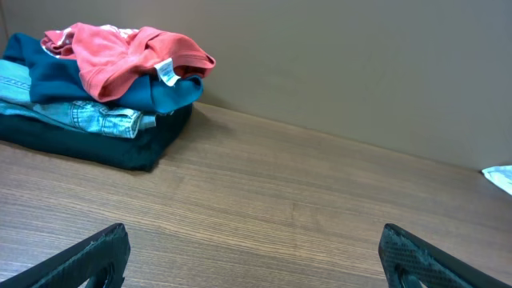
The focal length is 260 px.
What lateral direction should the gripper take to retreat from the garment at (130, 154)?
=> right
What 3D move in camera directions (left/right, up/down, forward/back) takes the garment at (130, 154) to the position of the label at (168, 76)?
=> right 38 mm; up 118 mm; forward 42 mm
